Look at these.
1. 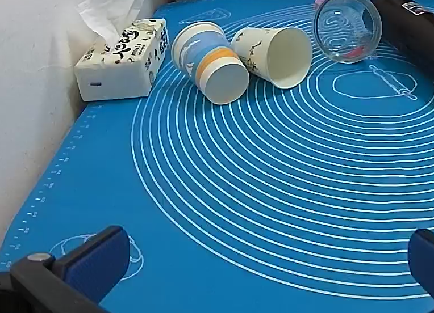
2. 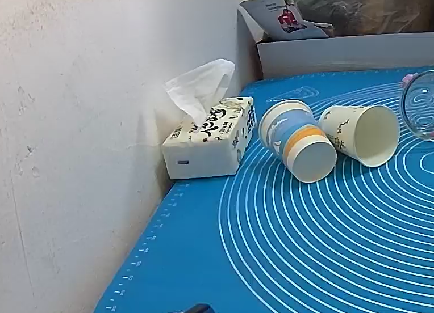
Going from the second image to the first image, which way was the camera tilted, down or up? down
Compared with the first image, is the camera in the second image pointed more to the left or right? left
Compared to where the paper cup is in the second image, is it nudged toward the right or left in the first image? left
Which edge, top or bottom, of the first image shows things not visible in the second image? bottom
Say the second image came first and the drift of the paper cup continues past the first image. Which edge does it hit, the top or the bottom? the top
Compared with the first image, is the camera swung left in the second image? yes
